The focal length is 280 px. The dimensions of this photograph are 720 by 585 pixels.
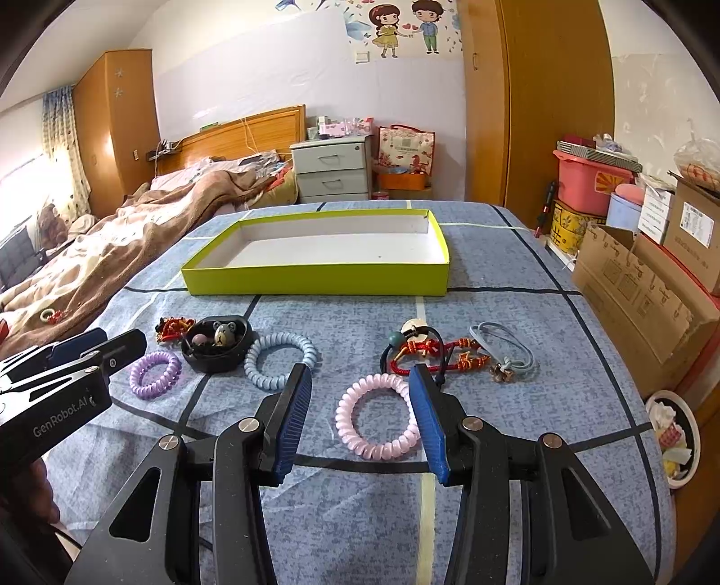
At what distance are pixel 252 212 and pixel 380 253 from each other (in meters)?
0.328

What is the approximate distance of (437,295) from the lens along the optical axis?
23.9 cm

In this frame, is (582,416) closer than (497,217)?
Yes

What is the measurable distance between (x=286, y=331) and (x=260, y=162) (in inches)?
62.71

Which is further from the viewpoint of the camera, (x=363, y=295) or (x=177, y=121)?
(x=177, y=121)

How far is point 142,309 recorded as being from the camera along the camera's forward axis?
25.8cm

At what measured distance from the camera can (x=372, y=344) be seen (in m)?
0.200

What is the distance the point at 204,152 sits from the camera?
1659 mm

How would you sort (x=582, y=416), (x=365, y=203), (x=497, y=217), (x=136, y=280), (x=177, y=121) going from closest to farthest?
(x=582, y=416) → (x=136, y=280) → (x=497, y=217) → (x=365, y=203) → (x=177, y=121)

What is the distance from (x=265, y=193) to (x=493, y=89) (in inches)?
44.51

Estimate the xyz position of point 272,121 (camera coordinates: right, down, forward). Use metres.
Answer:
(-0.573, -1.209, 1.498)

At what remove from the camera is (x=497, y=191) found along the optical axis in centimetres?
98.9

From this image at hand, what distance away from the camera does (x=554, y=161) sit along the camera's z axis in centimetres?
78.0

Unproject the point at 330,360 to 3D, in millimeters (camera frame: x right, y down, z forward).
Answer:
(-19, 41, 191)

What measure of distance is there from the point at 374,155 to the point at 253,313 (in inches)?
62.47

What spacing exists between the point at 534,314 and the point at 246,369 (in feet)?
0.778

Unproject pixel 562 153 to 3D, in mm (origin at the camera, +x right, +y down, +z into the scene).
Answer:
(749, -547, 697)

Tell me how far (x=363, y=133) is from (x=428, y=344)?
5.292ft

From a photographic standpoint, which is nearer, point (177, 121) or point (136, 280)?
point (136, 280)

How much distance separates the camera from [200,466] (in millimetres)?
61

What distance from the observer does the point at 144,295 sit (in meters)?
0.285

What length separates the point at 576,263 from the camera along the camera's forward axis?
22.42 inches

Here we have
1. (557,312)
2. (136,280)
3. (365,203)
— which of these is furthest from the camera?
(365,203)
